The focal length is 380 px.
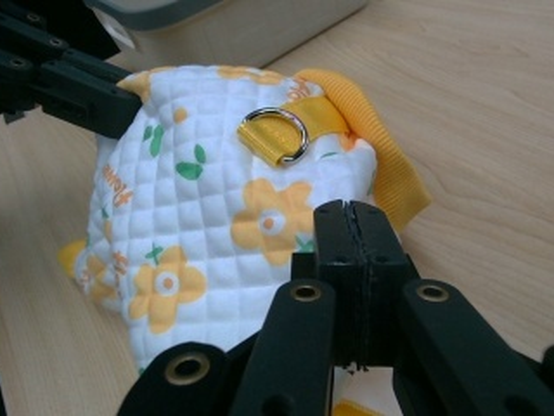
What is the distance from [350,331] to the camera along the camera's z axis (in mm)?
79

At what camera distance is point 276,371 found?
0.171ft

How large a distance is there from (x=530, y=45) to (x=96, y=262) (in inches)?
13.91

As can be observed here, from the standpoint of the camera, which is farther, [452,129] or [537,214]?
[452,129]

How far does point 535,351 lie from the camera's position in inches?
5.88

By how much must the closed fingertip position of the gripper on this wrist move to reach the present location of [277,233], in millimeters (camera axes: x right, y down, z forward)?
(-19, 1, 8)

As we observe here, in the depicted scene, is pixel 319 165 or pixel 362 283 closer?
pixel 362 283

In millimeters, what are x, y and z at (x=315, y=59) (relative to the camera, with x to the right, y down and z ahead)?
(38, -144, 363)

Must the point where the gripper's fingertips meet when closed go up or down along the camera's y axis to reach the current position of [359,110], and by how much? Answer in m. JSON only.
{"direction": "up", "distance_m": 0.046}

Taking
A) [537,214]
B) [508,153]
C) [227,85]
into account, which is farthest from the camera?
[508,153]

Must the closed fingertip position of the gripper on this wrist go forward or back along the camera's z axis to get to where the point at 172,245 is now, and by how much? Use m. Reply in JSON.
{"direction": "forward", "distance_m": 0.028}

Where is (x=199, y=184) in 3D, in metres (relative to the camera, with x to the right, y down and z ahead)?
(-0.027, -0.008, 0.136)

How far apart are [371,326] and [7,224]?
32.8cm

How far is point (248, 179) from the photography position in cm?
13.1

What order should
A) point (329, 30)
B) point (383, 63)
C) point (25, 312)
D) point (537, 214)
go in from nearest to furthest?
1. point (537, 214)
2. point (25, 312)
3. point (383, 63)
4. point (329, 30)

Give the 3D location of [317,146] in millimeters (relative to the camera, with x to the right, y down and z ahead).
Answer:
(15, -22, 134)

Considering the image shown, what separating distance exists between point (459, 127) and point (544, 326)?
14.5 centimetres

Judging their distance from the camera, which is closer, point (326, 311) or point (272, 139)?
point (326, 311)

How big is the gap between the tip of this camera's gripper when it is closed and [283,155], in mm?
34

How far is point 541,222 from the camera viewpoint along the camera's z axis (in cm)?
18.7

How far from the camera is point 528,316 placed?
0.16 m

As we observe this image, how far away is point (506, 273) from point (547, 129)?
0.382 ft

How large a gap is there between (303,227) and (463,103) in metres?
0.21

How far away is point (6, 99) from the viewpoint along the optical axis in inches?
6.45

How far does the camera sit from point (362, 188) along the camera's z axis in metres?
0.13

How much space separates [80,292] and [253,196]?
173 millimetres

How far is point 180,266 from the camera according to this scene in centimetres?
13.3
